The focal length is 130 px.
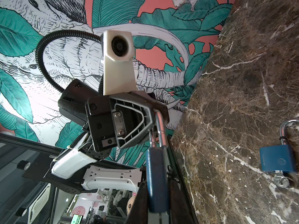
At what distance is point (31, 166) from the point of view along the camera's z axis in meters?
0.762

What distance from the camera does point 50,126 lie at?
2.292 feet

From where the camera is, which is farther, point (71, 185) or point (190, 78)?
point (190, 78)

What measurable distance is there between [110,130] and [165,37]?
54.9cm

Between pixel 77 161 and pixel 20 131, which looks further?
pixel 20 131

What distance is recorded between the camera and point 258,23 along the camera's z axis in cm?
34.1

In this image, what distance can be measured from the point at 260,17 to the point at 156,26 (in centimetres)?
37.1

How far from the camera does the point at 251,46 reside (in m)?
0.339

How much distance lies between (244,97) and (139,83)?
452 mm

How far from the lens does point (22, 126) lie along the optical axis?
69.3 cm

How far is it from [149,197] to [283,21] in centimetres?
43.7

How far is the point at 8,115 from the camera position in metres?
0.669

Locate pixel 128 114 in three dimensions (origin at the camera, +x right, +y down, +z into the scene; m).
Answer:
(-0.025, 0.003, 0.157)

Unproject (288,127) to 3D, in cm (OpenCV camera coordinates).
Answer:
(24.3, 2.5, 20.4)

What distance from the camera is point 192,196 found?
376 millimetres

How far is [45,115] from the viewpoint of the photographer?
0.677 metres

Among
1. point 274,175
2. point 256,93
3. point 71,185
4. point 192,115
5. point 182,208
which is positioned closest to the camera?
point 182,208
